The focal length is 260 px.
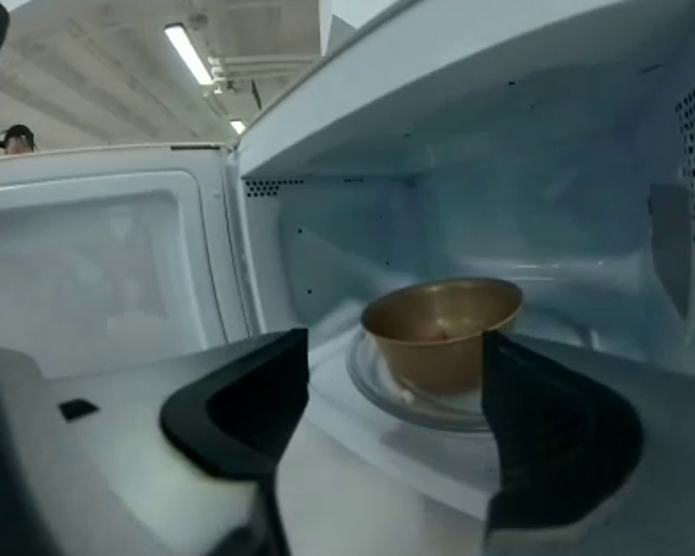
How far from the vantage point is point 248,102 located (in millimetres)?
3611

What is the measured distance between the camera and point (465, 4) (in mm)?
49

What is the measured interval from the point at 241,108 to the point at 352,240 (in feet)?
15.696

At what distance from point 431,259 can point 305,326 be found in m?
0.247

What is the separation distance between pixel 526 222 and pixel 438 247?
0.483 feet

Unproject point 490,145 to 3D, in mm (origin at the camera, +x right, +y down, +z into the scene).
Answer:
(172, -155, 261)

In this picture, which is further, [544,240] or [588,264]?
[544,240]

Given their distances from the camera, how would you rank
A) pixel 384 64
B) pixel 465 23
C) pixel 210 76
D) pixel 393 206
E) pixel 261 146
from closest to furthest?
pixel 465 23 → pixel 384 64 → pixel 261 146 → pixel 393 206 → pixel 210 76

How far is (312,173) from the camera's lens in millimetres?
257

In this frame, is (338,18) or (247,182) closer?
(247,182)

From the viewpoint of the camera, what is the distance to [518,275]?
1.058 ft

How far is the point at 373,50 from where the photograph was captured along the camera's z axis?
8.1 cm

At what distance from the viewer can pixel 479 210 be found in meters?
0.339

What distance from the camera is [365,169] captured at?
0.296 m

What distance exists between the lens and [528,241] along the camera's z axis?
300 millimetres

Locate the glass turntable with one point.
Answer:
(417, 409)

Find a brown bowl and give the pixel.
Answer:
(442, 335)

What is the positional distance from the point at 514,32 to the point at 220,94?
4.427 meters

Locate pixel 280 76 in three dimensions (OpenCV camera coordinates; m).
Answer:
(-0.979, -2.544, 2.805)
